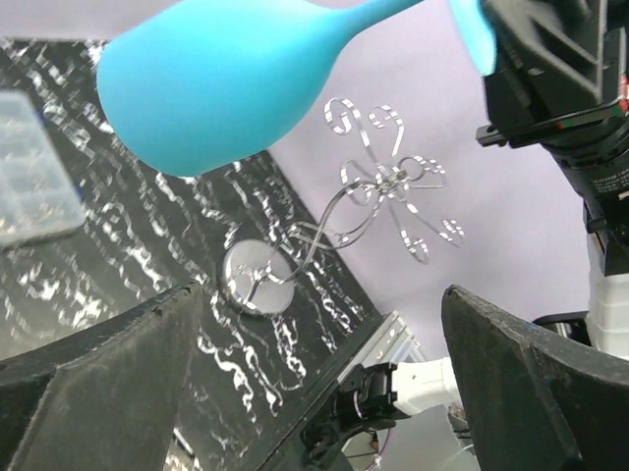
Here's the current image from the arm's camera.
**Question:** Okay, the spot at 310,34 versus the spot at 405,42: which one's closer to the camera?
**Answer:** Closer: the spot at 310,34

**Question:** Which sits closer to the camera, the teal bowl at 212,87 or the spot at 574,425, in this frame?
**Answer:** The spot at 574,425 is nearer.

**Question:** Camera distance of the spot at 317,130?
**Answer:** It's roughly 0.883 m from the lens.

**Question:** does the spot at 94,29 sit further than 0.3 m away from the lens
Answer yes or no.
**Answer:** Yes

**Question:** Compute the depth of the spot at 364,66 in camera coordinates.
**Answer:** About 0.785 m from the camera.

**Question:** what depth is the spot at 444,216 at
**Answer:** 0.811 m, roughly.

